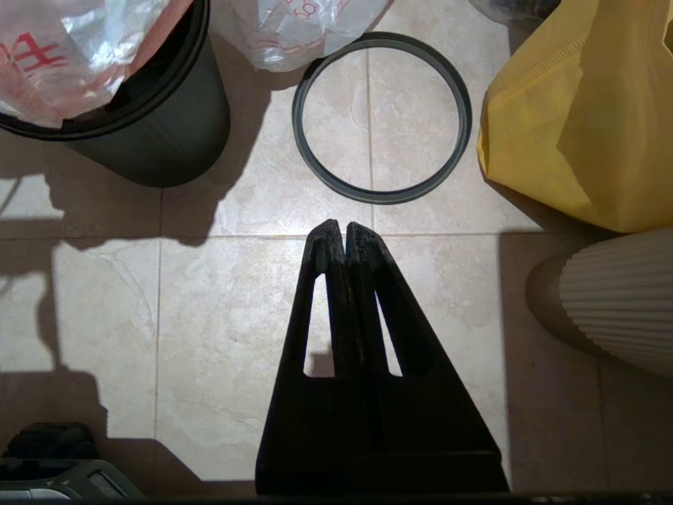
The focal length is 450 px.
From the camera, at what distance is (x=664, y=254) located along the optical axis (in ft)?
1.311

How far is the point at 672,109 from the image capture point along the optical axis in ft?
1.181

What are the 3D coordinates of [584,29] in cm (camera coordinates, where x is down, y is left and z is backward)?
(-21.8, -24.2, -45.4)

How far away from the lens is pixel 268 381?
0.619 metres

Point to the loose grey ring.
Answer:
(382, 117)

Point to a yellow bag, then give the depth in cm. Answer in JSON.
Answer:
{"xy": [602, 126], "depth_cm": 48.5}

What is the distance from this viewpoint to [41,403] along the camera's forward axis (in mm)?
598

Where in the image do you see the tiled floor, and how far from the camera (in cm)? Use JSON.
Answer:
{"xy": [208, 315], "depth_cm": 62.5}

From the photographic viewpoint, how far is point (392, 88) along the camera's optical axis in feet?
2.193

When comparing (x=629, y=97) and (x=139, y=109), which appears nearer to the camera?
(x=139, y=109)

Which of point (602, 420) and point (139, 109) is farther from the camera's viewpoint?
point (602, 420)

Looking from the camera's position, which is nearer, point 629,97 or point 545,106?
point 629,97

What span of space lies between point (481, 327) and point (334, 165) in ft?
1.012

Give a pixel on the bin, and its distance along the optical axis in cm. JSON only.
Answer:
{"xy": [153, 133], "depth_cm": 43.4}

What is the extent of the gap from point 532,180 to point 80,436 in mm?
655

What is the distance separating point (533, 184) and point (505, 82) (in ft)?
0.446

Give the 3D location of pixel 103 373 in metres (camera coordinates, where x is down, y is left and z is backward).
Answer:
(0.168, 0.325, -0.608)

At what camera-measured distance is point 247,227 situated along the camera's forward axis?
0.642 meters

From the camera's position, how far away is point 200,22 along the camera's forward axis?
39.9cm

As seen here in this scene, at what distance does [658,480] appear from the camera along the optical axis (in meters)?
0.625

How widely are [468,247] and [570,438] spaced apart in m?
0.291
